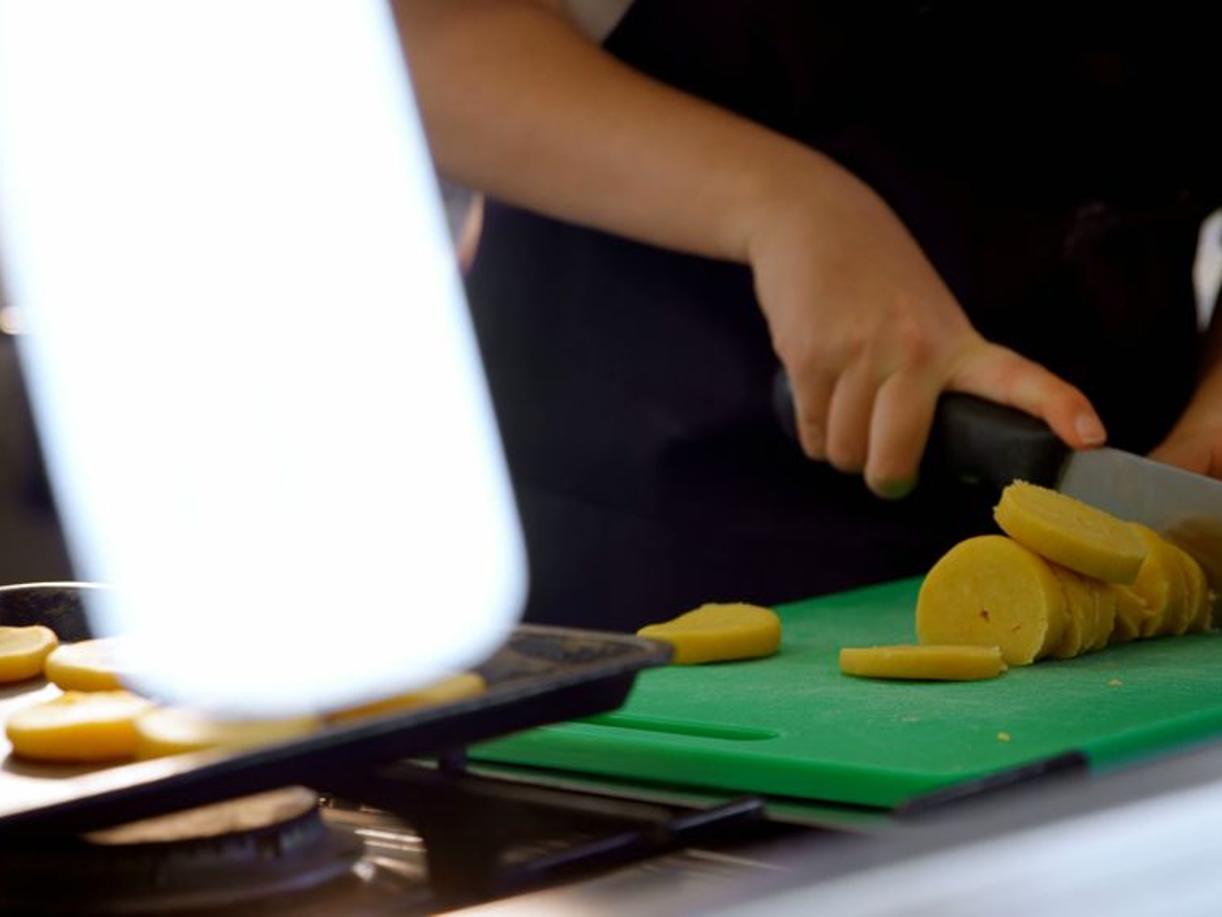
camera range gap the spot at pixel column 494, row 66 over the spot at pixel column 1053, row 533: 0.24 m
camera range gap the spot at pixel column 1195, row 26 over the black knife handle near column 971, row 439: 0.23 m
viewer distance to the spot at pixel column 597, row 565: 1.59 m
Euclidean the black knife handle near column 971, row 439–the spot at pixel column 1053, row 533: 0.12 m
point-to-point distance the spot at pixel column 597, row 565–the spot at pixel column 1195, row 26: 0.39 m
